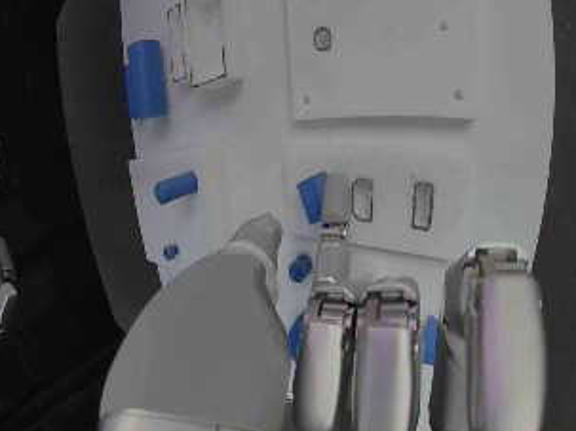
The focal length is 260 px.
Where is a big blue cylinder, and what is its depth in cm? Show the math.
Position in the image: (147, 93)
Opposite edges: (141, 40), (148, 116)
Size in the image = sqrt((148 - 141)**2 + (116 - 40)**2) = 76 px
Actual size ~ 5.9 cm
Depth = focal length * actual size / size in the image = 260 * 5.9 / 76 = 20.2 cm
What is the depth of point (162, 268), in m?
0.284
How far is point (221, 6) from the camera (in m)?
0.146
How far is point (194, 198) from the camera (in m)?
0.219
